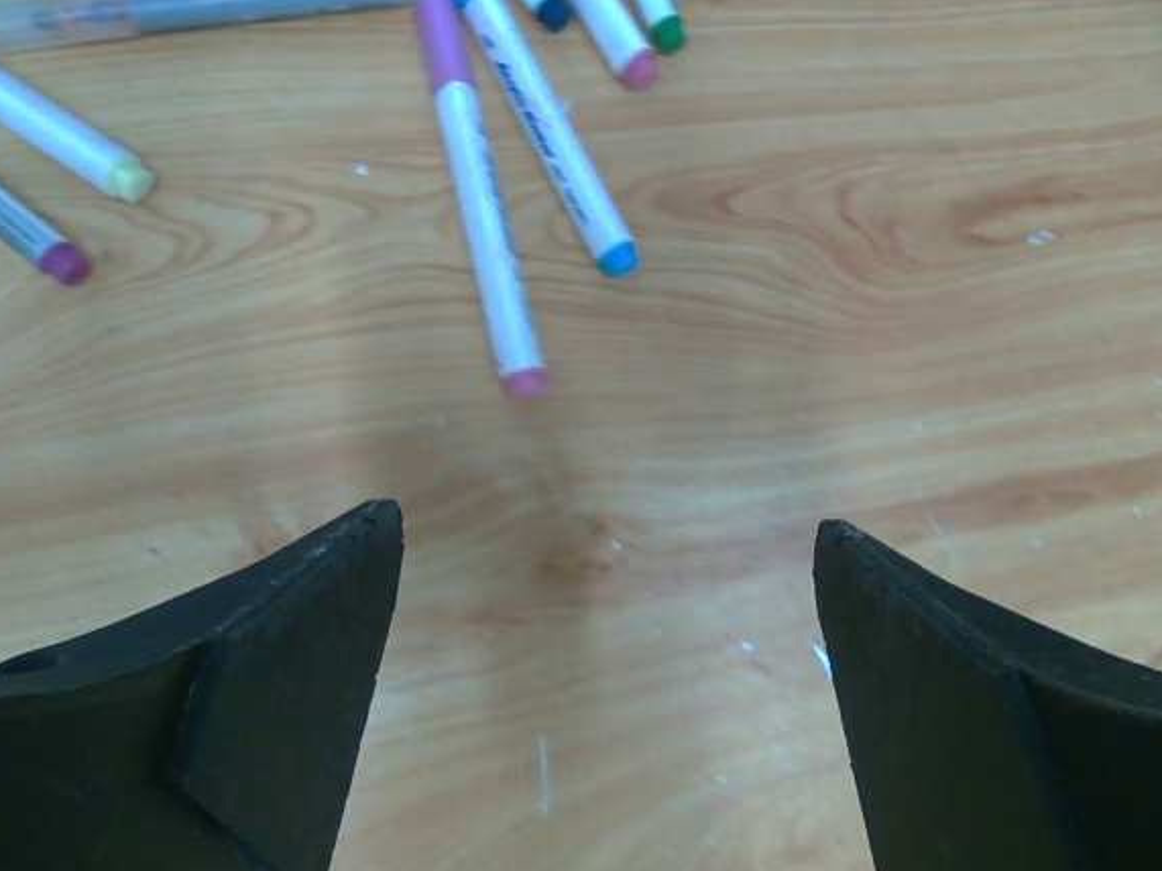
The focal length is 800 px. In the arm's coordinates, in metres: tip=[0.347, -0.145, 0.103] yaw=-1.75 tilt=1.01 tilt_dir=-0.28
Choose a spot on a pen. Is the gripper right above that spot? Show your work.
Pen: pixel (511, 334)
Spot straight below the gripper: (563, 528)
Error right in the picture ≈ -0.017 m
Error up in the picture ≈ 0.054 m
Picture right, in the arm's axes = (cos(yaw), sin(yaw)) = (cos(-1.75), sin(-1.75)) = (-0.178, -0.984)
Picture up, in the arm's axes = (-sin(yaw), cos(yaw)) = (0.984, -0.178)
Move = error right × picture right + error up × picture up = -0.017 × (-0.178, -0.984) + 0.054 × (0.984, -0.178) = (0.056, 0.007) m
Goal = tip + move = (0.347, -0.145) + (0.056, 0.007) = (0.403, -0.138) m
Distance to move = √(0.056² + 0.007²) = 0.056 m
Lined up (within 0.02 m)? 0.056 ≥ 0.02, so no
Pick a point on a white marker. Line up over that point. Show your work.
White marker: pixel (104, 165)
Spot straight below the gripper: (563, 528)
Error right in the picture ≈ -0.130 m
Error up in the picture ≈ 0.094 m
Picture right, in the arm's axes = (cos(yaw), sin(yaw)) = (cos(-1.75), sin(-1.75)) = (-0.178, -0.984)
Picture up, in the arm's axes = (-sin(yaw), cos(yaw)) = (0.984, -0.178)
Move = error right × picture right + error up × picture up = -0.130 × (-0.178, -0.984) + 0.094 × (0.984, -0.178) = (0.116, 0.111) m
Goal = tip + move = (0.347, -0.145) + (0.116, 0.111) = (0.463, -0.034) m
Distance to move = √(0.116² + 0.111²) = 0.161 m
Lined up already (within 0.02 m)? 0.161 ≥ 0.02, so no
